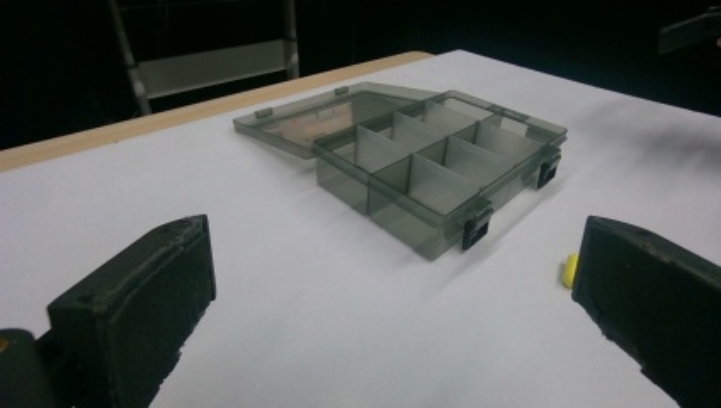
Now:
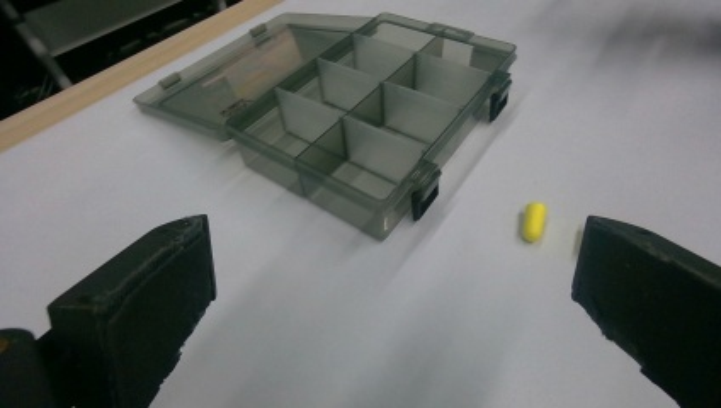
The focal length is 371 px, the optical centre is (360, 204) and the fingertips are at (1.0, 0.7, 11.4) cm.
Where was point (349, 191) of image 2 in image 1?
[414, 205]
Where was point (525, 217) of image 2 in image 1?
[565, 266]
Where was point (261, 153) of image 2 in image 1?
[340, 170]
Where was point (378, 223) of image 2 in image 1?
[432, 241]
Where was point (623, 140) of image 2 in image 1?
[662, 224]
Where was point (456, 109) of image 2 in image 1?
[511, 164]
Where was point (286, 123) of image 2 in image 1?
[358, 158]
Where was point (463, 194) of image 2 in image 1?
[508, 240]
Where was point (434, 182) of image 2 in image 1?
[486, 218]
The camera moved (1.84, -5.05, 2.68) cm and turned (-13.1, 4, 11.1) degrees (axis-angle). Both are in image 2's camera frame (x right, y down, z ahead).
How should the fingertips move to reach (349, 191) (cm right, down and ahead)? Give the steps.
Match in image 1: (414, 205)
Lens distortion: small
Corrected for the turn = (414, 205) rotated by (13.1, -4, -11.1) degrees = (380, 111)
Shift in y = 111 − 191 = -80 px
Pixels from centre = 111 − 204 = -93 px
Depth = (focal length × move down − pixels from centre × move ahead) ÷ shift = (371 × (-5.05) − (-93) × 2.68) ÷ (-80) = (-1873.55 − (-249.24)) ÷ (-80) = -1624.31 ÷ (-80) = 20.3 cm
Right of the camera = (x − centre x) × depth ÷ focal length = (349 − 360) × 20.3 ÷ 371 = -0.6 cm
Down from the camera = (y − centre y) × depth ÷ focal length = (191 − 204) × 20.3 ÷ 371 = -0.7 cm
Offset = (right, down, depth) − fingertips = (-0.6, -0.7, 20.3) − (1.0, 0.7, 11.4) = (-1.6, -1.4, 8.9) cm
Between the fingers? no
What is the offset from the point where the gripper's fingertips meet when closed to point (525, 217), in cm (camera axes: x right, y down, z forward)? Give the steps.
Match in image 1: (565, 266)
Lens distortion: small
Corrected for the turn = (565, 266) rotated by (13.1, -4, -11.1) degrees = (532, 144)
Shift in y = 144 − 217 = -73 px
Pixels from centre = 144 − 204 = -60 px
Depth = (focal length × move down − pixels from centre × move ahead) ÷ shift = (371 × (-5.05) − (-60) × 2.68) ÷ (-73) = (-1873.55 − (-160.8)) ÷ (-73) = -1712.75 ÷ (-73) = 23.5 cm
Right of the camera = (x − centre x) × depth ÷ focal length = (525 − 360) × 23.5 ÷ 371 = 10.5 cm
Down from the camera = (y − centre y) × depth ÷ focal length = (217 − 204) × 23.5 ÷ 371 = 0.8 cm
Offset = (right, down, depth) − fingertips = (10.5, 0.8, 23.5) − (1.0, 0.7, 11.4) = (9.5, 0.1, 12.1) cm
Between the fingers? no
